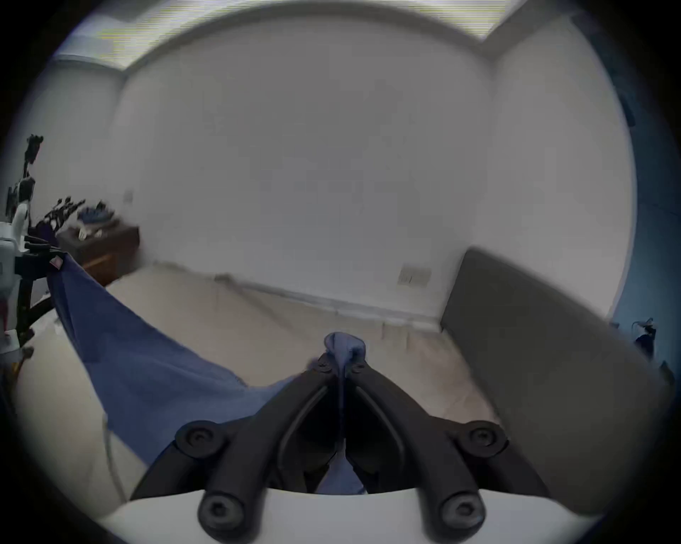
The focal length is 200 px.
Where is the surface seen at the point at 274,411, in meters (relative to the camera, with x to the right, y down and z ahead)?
(-0.024, 0.051, 0.060)

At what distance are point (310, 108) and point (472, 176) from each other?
2.860 ft

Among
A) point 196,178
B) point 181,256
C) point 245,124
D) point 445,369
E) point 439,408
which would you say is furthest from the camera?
point 181,256

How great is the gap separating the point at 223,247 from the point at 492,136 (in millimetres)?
1636

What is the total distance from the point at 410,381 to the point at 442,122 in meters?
1.153

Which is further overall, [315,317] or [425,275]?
[425,275]

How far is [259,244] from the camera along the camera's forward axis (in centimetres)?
102.3

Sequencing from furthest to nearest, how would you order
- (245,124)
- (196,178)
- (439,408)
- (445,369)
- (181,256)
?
(181,256), (196,178), (245,124), (445,369), (439,408)

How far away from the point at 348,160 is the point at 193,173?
2.941 ft

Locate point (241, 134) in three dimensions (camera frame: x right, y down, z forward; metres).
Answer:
(-0.511, -0.717, 0.802)

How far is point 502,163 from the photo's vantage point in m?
0.728

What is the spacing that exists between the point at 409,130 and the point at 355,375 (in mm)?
1043

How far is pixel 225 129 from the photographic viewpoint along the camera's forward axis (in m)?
0.789

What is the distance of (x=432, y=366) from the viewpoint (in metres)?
0.689

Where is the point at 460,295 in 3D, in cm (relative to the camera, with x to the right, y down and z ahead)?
(60.9, 11.7, 90.6)

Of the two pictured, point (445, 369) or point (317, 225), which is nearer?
point (445, 369)

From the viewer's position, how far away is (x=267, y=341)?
2.214 feet

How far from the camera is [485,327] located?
0.669 meters

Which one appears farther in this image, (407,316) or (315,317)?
(407,316)

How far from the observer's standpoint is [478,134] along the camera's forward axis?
2.367 feet

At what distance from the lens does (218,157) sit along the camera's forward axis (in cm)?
84.8

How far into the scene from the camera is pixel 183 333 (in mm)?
580

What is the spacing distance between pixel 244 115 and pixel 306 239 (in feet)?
2.518
